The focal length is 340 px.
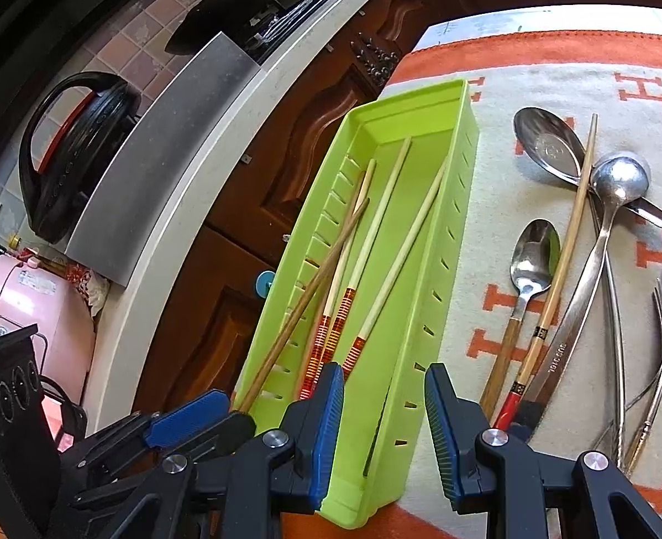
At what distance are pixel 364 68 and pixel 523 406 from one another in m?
0.571

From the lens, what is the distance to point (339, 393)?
10.7 cm

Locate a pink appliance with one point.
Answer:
(30,310)

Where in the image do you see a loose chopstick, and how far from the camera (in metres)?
(571, 238), 0.153 metres

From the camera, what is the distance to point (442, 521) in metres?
0.137

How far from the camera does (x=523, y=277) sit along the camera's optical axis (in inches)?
6.61

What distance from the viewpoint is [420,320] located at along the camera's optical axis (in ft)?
0.545

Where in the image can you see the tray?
[422,265]

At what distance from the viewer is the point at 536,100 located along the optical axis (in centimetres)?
22.0

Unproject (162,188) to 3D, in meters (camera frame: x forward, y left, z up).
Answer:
(0.371, 0.209, 0.099)

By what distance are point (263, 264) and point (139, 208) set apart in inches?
7.09

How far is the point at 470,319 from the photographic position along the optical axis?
7.23 inches

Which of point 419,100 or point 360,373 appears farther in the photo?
point 419,100

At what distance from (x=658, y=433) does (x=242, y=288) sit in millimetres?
435

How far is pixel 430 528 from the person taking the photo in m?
0.138

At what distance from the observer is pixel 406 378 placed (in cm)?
15.4

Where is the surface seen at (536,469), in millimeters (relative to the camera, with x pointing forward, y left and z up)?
(57, -46, -46)

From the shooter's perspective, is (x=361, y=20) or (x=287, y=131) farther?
(x=361, y=20)

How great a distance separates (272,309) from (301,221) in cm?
7.0

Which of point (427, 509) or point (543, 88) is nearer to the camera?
point (427, 509)

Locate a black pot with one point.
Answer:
[75,155]
